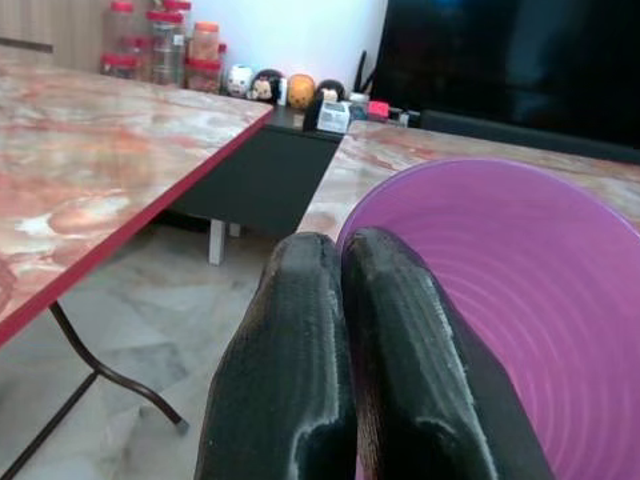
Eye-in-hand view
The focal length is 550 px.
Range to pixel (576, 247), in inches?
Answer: 5.0in.
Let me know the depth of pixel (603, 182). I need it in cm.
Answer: 87.2cm.
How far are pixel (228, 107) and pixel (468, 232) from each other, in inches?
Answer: 36.7in.
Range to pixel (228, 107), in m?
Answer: 1.007m.
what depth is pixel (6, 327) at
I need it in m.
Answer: 0.350m.
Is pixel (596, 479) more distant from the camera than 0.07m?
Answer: Yes.
